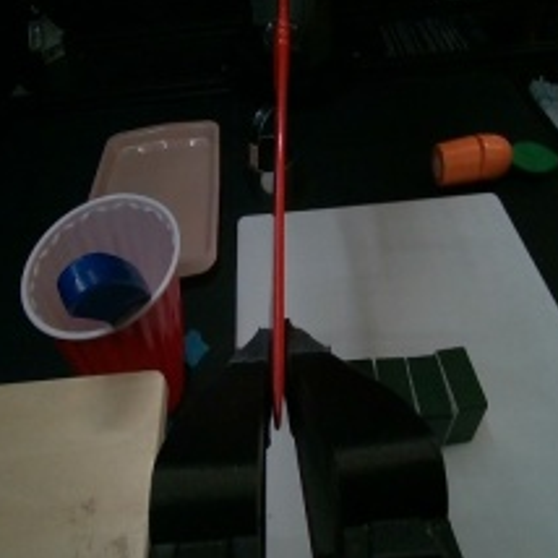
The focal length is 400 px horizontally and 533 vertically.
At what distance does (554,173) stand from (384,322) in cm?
24.7

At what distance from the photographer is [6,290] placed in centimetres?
38.7

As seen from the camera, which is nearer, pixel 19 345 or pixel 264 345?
pixel 264 345

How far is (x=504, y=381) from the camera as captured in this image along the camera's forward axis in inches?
11.37

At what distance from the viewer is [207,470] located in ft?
0.235

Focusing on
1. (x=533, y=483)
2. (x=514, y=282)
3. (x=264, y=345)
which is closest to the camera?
(x=264, y=345)

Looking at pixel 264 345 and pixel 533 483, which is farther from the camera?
pixel 533 483

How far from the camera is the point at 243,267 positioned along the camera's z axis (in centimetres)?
36.5

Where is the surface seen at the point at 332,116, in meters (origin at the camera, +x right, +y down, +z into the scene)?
(0.068, -0.157, 0.518)

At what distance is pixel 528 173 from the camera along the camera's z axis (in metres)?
0.412

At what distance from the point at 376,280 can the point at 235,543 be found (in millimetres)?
290

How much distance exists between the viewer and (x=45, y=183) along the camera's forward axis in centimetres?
48.7

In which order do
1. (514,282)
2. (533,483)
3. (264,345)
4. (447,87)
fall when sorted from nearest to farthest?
(264,345) < (533,483) < (514,282) < (447,87)

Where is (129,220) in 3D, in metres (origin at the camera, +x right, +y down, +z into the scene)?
(-0.104, -0.031, 0.275)

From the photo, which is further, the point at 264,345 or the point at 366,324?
the point at 366,324

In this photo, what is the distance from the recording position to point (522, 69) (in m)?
0.549

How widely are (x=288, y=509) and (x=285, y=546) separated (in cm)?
1.6

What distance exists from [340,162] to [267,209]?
0.337ft

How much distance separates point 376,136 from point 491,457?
30.8 cm

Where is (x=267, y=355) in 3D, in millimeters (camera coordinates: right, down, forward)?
(-3, 16, 112)

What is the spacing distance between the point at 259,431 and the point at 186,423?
15mm

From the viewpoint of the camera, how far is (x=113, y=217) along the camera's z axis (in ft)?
0.900

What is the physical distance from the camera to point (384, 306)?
0.330 metres
